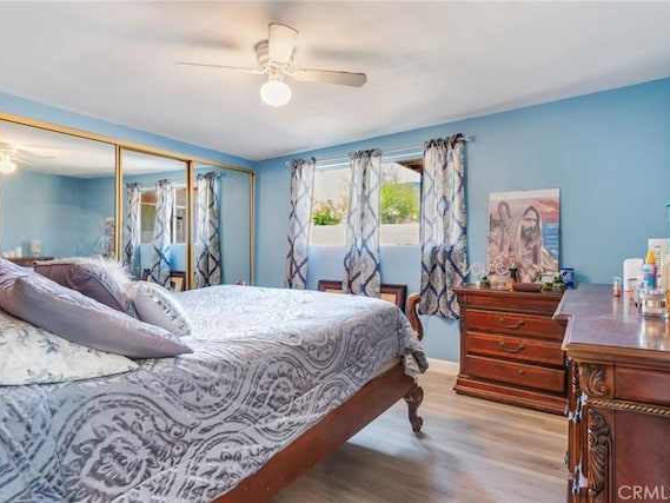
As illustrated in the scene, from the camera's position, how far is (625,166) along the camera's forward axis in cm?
288

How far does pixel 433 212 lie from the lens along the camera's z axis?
12.1 ft

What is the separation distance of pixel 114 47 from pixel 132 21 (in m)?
0.34

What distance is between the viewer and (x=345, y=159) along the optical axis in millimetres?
4309

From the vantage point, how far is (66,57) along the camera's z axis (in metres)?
2.31

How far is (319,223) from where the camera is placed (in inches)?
179

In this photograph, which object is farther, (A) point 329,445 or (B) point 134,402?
(A) point 329,445

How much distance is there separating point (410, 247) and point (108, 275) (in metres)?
3.01

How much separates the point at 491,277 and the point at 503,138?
127 cm

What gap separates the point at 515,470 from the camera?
2.05 metres

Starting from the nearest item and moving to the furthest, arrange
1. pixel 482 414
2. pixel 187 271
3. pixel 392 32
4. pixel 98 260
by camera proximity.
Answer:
pixel 98 260
pixel 392 32
pixel 482 414
pixel 187 271

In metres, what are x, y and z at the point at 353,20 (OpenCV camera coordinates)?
(0.10, -1.22, 1.97)

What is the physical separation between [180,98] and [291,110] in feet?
2.95

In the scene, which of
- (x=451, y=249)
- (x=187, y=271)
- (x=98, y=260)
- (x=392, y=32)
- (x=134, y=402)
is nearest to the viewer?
(x=134, y=402)

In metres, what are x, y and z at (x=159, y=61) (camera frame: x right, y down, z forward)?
(-1.13, -1.22, 2.39)

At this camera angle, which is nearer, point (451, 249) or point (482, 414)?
point (482, 414)

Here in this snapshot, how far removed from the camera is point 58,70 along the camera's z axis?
8.15 ft

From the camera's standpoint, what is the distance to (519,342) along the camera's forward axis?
294 cm

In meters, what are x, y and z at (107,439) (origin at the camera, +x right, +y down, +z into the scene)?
(-0.57, 0.47, 0.93)

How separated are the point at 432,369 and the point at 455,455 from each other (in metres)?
1.56

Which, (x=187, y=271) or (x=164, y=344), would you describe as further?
(x=187, y=271)

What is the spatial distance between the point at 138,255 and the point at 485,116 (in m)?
3.70

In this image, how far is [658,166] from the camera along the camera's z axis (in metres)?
2.76
